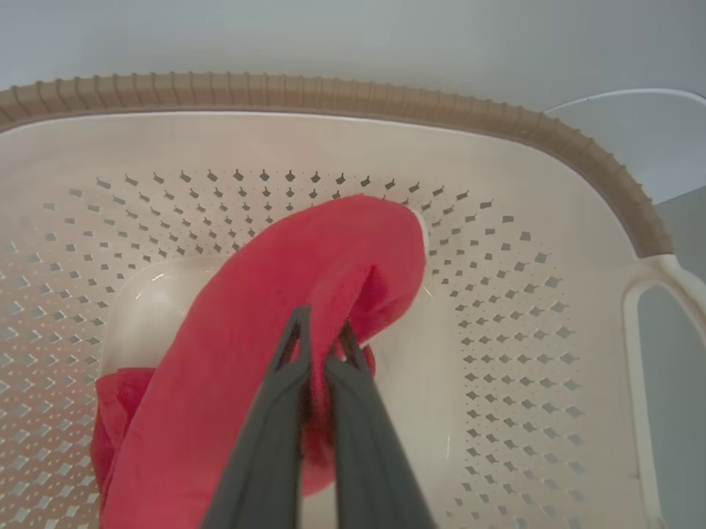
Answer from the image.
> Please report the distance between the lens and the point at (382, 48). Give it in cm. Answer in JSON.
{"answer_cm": 14.5}
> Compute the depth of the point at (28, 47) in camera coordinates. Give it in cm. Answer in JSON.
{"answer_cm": 13.9}
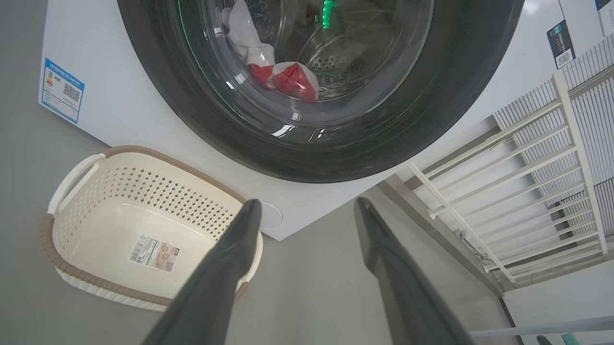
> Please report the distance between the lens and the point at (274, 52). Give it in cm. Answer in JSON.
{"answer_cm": 43.0}
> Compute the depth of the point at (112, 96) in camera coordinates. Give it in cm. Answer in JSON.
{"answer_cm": 40.2}
